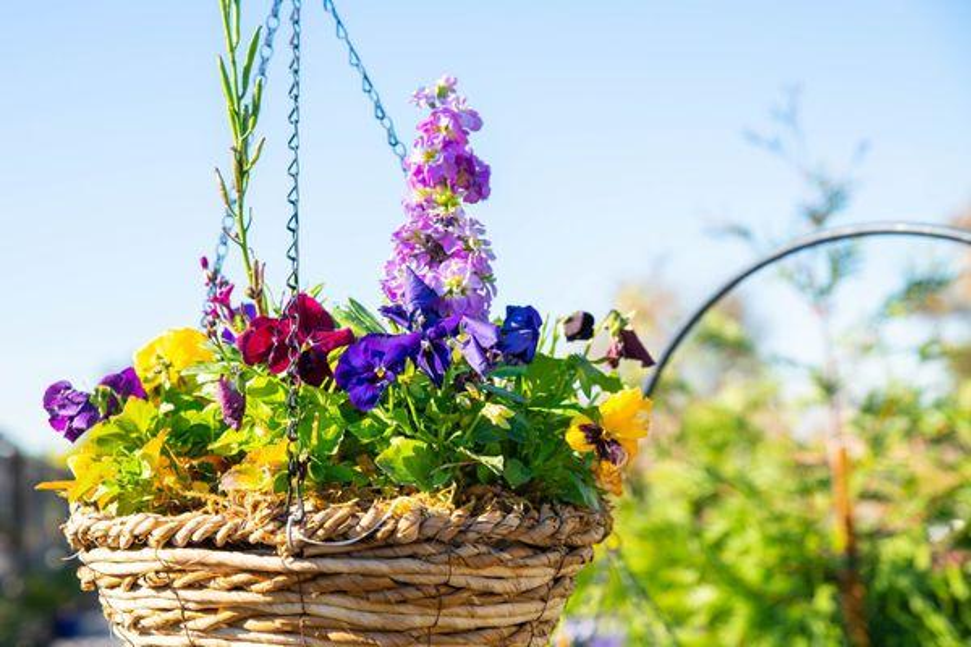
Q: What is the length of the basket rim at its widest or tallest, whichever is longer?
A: 292 mm.
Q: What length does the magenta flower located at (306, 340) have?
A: 65 mm.
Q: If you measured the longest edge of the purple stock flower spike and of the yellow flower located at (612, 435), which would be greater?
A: The purple stock flower spike.
